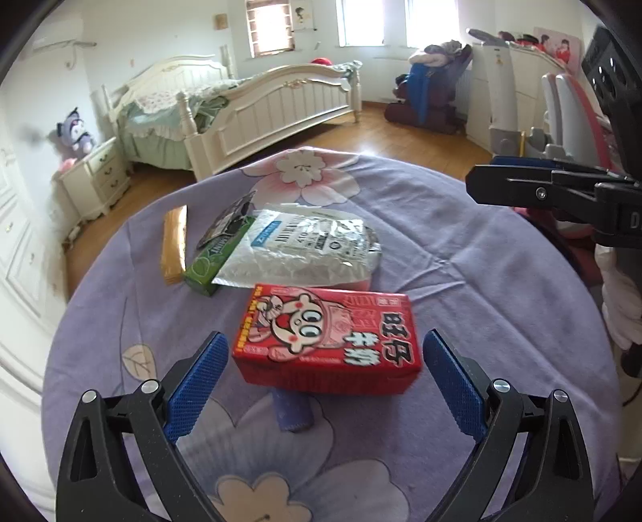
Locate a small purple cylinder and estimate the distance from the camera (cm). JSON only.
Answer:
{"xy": [292, 409], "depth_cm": 11.6}

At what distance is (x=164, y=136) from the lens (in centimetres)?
117.9

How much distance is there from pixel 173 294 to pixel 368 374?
0.172 meters

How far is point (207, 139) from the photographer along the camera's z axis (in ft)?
3.793

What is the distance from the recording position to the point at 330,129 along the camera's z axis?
7.079 feet

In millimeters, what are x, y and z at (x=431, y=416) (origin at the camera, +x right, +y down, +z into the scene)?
(61, 83, 111)

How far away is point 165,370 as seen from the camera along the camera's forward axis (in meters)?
0.140

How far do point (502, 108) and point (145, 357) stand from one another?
2.609 feet

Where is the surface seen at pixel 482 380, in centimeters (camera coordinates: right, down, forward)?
(5.6, 4.0, 6.7)

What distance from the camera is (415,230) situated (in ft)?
0.710

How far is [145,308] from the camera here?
17.6 centimetres

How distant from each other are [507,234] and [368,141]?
6.515 ft

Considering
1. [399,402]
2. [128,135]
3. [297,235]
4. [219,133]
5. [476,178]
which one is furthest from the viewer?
[128,135]

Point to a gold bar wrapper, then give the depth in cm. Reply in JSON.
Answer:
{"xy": [174, 240], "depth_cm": 21.1}

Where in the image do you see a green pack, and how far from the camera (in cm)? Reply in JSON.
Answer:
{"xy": [218, 257], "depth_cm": 18.7}

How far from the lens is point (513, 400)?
0.053 meters

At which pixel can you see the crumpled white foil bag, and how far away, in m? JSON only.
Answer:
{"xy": [304, 249], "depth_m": 0.157}

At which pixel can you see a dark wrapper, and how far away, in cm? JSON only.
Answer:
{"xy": [228, 219], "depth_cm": 22.3}

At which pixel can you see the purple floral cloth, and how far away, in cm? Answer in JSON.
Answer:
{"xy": [461, 281], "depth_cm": 17.3}

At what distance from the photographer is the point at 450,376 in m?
0.080

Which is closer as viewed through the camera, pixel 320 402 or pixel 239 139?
pixel 320 402

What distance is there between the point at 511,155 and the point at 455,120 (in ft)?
8.123

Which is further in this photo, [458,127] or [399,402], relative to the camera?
[458,127]
